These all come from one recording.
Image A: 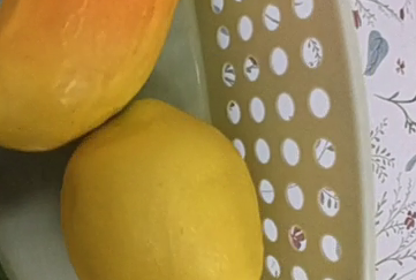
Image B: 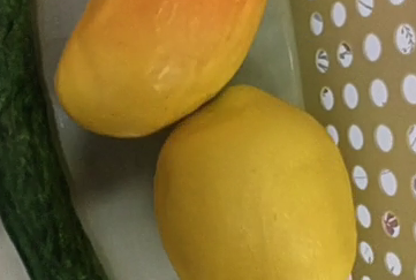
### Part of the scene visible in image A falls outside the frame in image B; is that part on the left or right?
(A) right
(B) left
A

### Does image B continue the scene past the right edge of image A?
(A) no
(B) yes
A

